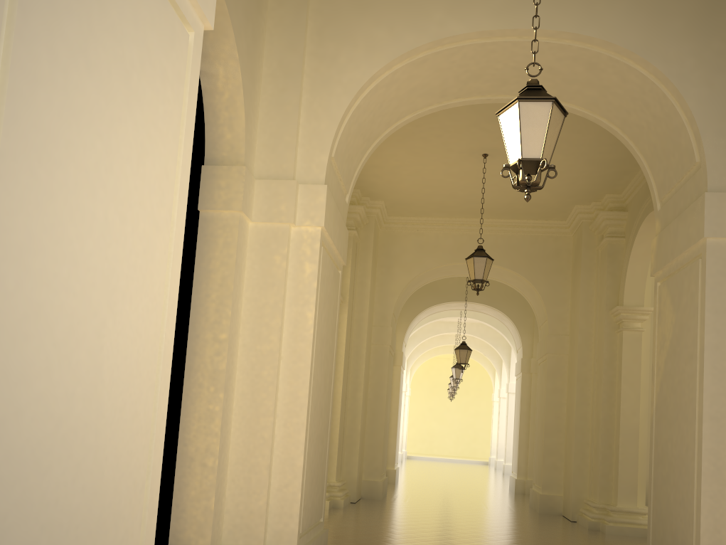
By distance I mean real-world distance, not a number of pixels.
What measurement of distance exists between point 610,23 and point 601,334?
7440 millimetres

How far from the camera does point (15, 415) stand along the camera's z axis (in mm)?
1844

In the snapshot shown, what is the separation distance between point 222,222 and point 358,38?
2.39 metres

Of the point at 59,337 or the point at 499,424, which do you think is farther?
the point at 499,424

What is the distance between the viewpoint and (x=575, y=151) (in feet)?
36.6

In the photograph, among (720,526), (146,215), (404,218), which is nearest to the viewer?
(146,215)

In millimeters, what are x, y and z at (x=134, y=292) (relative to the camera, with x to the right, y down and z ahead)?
(-942, 85, 2582)

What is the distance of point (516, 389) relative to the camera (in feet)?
63.3

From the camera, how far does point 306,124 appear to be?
21.7ft

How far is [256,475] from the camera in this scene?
5677mm

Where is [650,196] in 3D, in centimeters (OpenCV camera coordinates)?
(491, -128, 1099)

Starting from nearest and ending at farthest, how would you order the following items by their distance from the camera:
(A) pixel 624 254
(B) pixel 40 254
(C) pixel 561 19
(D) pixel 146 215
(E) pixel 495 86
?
1. (B) pixel 40 254
2. (D) pixel 146 215
3. (C) pixel 561 19
4. (E) pixel 495 86
5. (A) pixel 624 254

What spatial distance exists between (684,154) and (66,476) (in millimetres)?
6357

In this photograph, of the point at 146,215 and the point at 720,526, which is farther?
the point at 720,526

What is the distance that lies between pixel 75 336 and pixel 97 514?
700mm

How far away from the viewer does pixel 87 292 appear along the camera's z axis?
7.36ft

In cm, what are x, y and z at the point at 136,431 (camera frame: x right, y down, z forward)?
(-96, 67, 257)

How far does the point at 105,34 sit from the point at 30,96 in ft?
1.79

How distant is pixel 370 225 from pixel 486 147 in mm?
3707

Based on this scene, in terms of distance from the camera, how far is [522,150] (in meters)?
4.48

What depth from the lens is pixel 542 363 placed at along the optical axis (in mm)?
14857

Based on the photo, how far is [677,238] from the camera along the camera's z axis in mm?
6485
